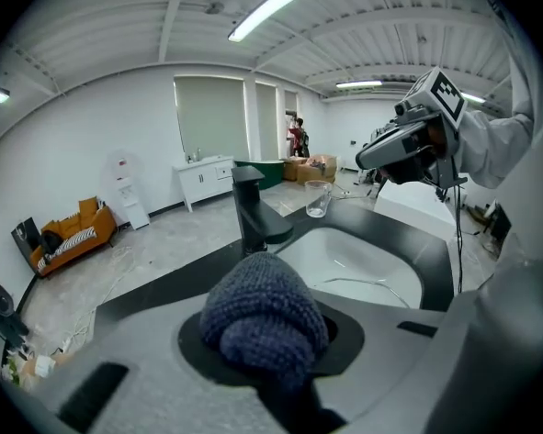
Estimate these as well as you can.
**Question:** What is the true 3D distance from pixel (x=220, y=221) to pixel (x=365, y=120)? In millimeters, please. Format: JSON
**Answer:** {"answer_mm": 5183}

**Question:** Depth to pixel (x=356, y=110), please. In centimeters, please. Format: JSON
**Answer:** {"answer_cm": 354.8}

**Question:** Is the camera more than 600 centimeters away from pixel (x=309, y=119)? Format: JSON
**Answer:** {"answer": false}

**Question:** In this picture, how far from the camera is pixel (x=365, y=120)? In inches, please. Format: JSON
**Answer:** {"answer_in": 137.1}

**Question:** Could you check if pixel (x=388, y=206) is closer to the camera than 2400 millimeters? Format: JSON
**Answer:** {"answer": true}

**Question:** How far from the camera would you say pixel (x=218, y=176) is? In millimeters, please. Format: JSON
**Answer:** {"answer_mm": 2368}

